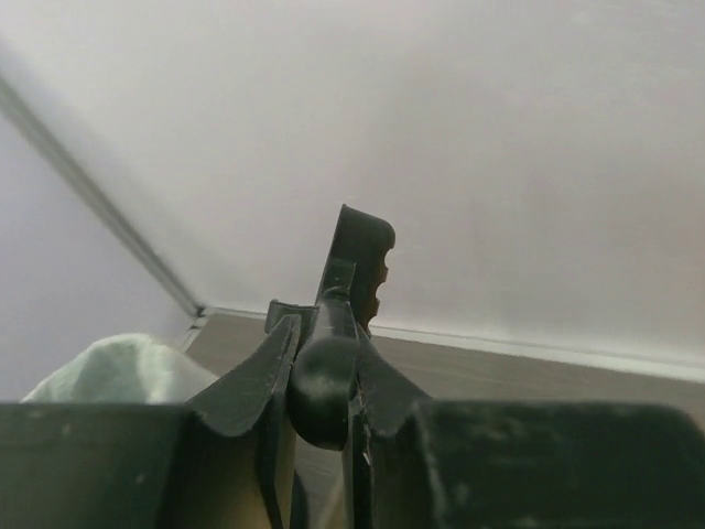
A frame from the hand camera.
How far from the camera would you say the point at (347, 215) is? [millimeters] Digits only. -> 203
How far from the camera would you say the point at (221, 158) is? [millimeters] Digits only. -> 607
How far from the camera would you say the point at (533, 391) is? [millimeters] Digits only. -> 555
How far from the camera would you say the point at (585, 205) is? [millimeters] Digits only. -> 437
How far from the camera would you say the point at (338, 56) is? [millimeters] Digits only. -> 434
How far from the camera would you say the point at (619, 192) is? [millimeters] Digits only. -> 415
